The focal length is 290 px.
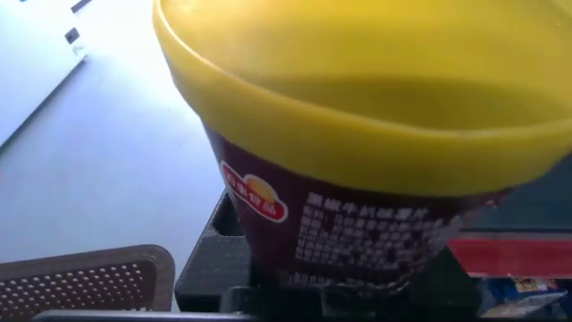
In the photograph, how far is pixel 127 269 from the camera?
0.31 m

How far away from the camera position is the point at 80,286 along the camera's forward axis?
1.046 ft

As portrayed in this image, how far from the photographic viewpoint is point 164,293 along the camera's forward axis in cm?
28.6

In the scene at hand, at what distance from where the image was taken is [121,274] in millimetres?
309

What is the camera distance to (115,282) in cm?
31.6
